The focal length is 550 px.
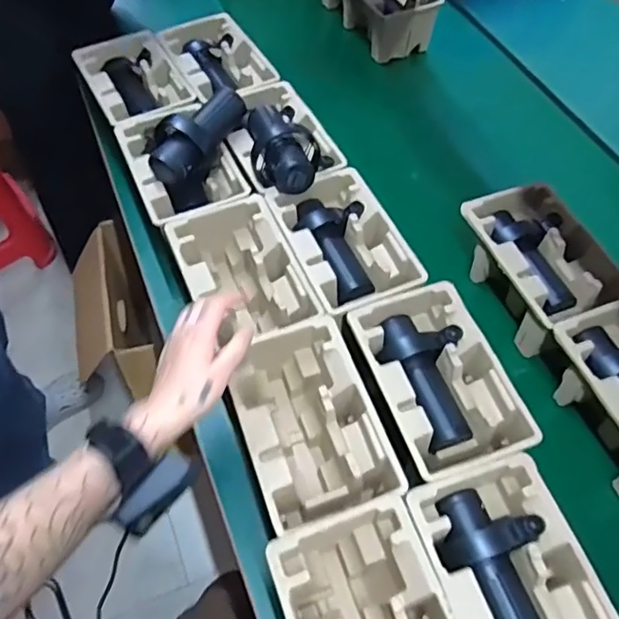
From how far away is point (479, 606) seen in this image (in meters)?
0.511

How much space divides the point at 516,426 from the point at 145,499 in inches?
15.98

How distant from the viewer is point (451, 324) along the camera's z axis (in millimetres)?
681

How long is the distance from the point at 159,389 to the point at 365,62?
0.994 m

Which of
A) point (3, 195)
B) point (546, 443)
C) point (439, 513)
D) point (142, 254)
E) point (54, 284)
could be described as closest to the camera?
point (439, 513)

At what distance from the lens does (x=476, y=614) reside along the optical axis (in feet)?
1.669

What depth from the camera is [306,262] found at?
722 mm

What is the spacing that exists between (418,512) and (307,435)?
17.3 cm

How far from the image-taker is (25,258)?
1.723 m

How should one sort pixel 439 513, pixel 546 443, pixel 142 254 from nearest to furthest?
pixel 439 513 → pixel 546 443 → pixel 142 254

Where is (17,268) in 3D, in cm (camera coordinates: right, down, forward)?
(-90.7, -12.7, 171.3)

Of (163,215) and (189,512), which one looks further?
(189,512)

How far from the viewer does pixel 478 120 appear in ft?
3.975

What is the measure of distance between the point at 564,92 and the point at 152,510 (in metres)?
1.165

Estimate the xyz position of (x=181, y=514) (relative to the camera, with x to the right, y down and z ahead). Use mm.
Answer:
(-308, 494, 1329)

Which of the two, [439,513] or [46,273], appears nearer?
[439,513]

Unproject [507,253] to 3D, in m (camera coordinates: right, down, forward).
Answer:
(0.267, -0.075, 0.743)

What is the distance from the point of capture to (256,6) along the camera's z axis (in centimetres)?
126.9

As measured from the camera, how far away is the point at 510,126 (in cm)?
120.2

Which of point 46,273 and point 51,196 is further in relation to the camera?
point 46,273

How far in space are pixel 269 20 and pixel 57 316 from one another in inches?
43.89

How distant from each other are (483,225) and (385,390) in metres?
0.303

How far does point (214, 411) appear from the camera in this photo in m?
0.693
